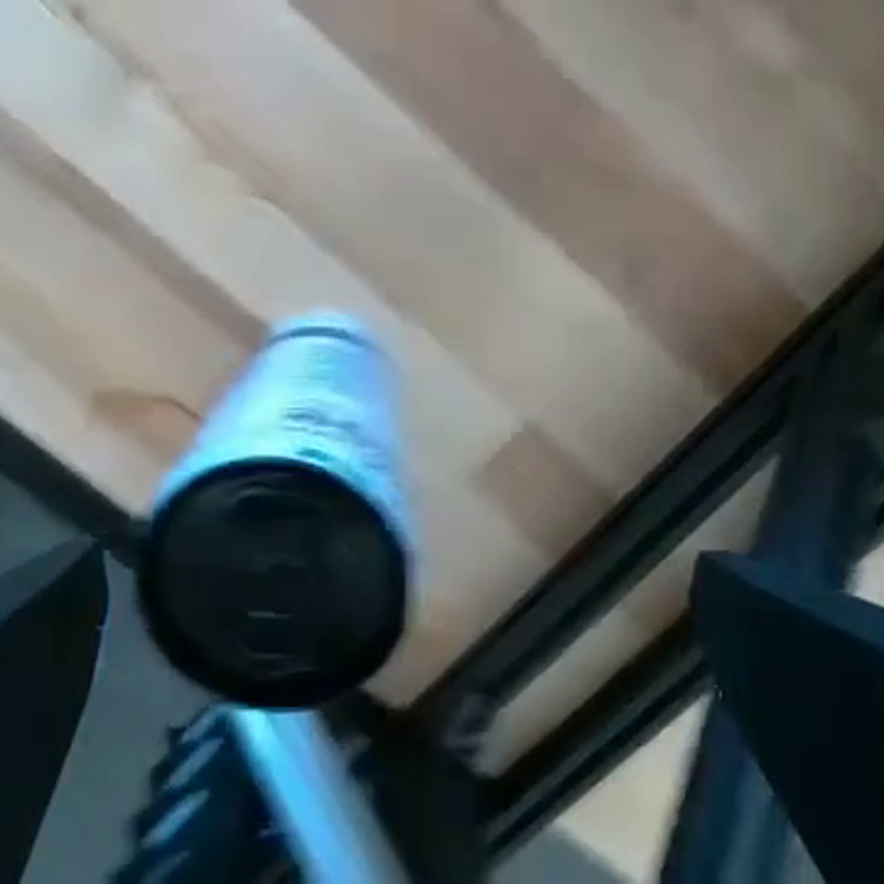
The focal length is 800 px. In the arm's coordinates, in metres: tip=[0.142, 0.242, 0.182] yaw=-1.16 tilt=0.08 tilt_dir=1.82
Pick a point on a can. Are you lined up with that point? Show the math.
Can: at (281, 538)
Spot straight below the gripper: (414, 314)
Offset right in the picture ≈ -0.025 m
Offset up in the picture ≈ -0.014 m
Picture right, in the arm's axes = (cos(yaw), sin(yaw)) = (cos(-1.16), sin(-1.16)) = (0.399, -0.917)
Picture up, in the arm's axes = (-sin(yaw), cos(yaw)) = (0.917, 0.399)
Move = offset right * picture right + offset up * picture up = -0.025 * (0.399, -0.917) + (-0.014) * (0.917, 0.399) = (-0.023, 0.017) m
Goal = tip + move = (0.142, 0.242) + (-0.023, 0.017) = (0.119, 0.259) m
Distance to move = sqrt((-0.023)^2 + 0.017^2) = 0.029 m
Lined up (within 0.02 m)? 0.029 >= 0.02, so no
